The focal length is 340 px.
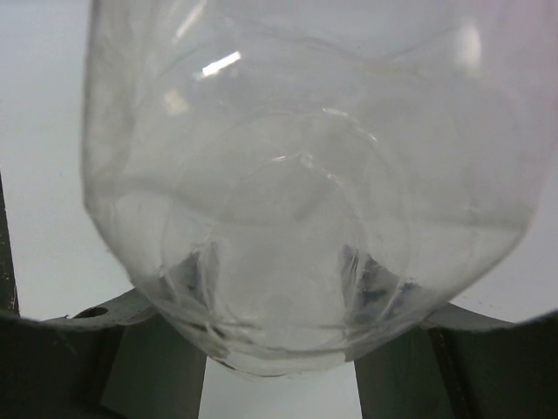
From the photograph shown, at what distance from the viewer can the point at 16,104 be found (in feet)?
1.024

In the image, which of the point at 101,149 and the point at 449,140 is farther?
the point at 449,140

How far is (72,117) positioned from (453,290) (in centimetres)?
42.3

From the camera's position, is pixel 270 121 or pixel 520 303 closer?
pixel 270 121

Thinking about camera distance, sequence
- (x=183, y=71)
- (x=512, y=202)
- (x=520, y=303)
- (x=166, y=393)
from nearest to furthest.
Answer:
(x=166, y=393)
(x=183, y=71)
(x=520, y=303)
(x=512, y=202)

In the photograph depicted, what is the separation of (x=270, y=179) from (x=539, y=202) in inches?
14.38

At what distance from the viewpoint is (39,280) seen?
0.873ft

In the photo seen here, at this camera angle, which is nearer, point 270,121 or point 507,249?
point 270,121

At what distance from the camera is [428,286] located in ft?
1.160

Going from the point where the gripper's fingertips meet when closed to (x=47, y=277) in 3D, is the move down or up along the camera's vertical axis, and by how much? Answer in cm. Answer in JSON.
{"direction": "down", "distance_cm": 3.5}

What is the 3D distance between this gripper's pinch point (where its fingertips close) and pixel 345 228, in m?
0.216

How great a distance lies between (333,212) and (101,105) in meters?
0.255

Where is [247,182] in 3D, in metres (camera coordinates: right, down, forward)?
(-0.035, -0.029, 0.336)

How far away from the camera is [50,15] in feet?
1.168

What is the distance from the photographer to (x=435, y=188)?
0.400 metres

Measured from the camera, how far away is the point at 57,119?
317mm

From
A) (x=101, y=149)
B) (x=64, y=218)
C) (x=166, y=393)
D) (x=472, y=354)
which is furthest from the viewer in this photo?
(x=101, y=149)

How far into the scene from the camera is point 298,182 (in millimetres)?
353

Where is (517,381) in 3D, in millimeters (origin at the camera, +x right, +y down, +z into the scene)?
(30, 21, 43)

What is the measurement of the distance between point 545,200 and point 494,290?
0.546 feet

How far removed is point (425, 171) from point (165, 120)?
29.5 centimetres

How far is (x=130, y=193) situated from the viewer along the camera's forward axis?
301 mm

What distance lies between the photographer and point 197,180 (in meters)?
0.319

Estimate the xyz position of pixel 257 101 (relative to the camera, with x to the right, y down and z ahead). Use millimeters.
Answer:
(-26, -113, 350)

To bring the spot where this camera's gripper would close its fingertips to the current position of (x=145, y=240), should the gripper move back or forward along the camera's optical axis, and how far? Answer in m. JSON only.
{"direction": "forward", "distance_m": 0.141}

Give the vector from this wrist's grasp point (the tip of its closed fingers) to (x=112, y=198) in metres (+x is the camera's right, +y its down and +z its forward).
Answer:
(-0.149, -0.029, 0.148)

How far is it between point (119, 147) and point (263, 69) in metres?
0.163
